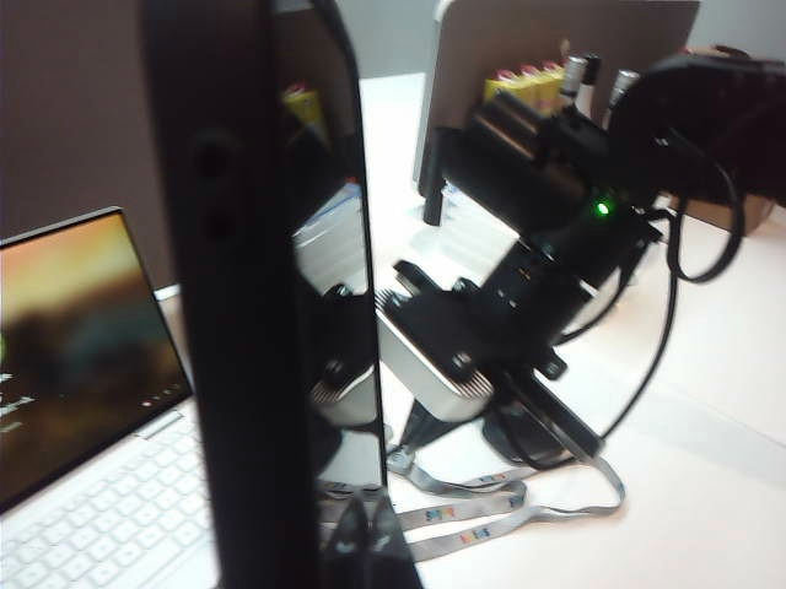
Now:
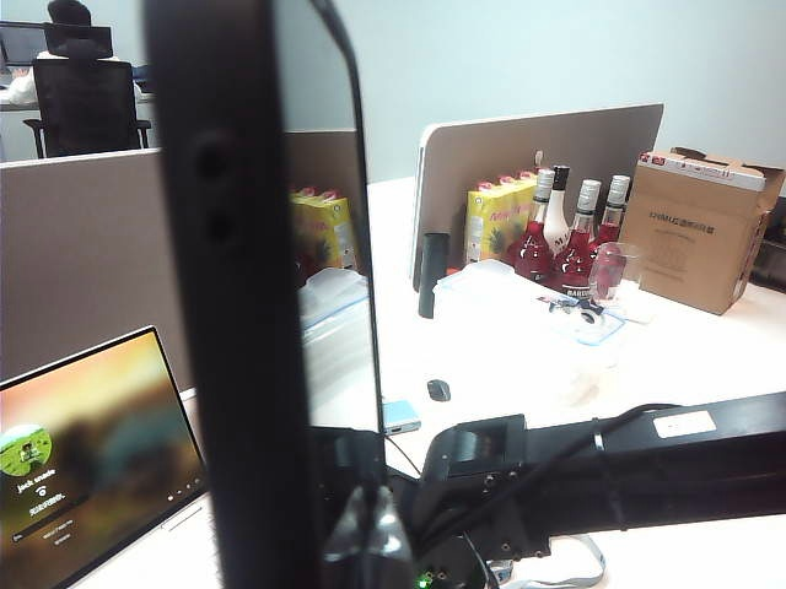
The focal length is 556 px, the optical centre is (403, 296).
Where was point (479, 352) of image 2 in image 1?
[490, 262]
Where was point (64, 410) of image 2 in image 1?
[12, 300]
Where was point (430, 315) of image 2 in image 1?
[436, 222]
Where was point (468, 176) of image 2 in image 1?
[487, 61]
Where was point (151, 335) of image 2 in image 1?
[117, 219]
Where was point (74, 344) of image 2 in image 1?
[29, 227]
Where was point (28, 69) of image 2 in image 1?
out of view
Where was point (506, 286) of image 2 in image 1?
hidden
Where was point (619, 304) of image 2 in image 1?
hidden
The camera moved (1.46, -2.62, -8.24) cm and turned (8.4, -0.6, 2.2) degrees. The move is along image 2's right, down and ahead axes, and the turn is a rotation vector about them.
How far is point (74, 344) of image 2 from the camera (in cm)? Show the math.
Match in image 1: (29, 227)
Lens distortion: small
With the camera's turn undone = (29, 227) rotated by (-8.4, 0.6, -2.2) degrees = (39, 323)
Shift in x = 39 − 74 = -35 px
Pixels from centre = 39 − 403 = -364 px
Depth = (focal length × move right − pixels from centre × move ahead) ÷ shift = (556 × 1.46 − (-364) × (-8.24)) ÷ (-35) = (811.76 − 2999.36) ÷ (-35) = -2187.6 ÷ (-35) = 62.5 cm
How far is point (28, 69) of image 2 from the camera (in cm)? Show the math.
Match in image 1: out of view, so can't triangulate
Depth ≈ 317.8 cm
